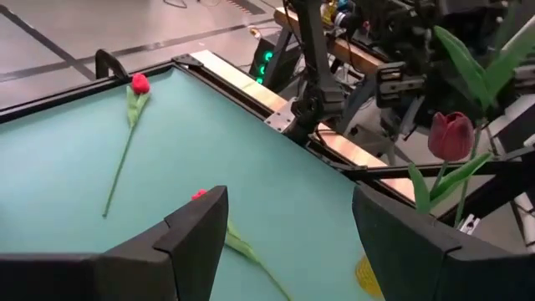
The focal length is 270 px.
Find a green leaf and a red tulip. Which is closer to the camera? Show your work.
Green leaf: pixel (416, 178), depth ≈ 29.7 cm
Red tulip: pixel (450, 142), depth ≈ 25.1 cm
Compare the depths: 25.1 < 29.7
Closer: red tulip
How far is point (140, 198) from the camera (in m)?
0.42
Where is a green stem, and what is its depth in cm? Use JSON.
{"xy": [130, 134], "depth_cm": 49.8}
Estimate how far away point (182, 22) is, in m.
3.06
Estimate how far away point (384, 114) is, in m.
2.16
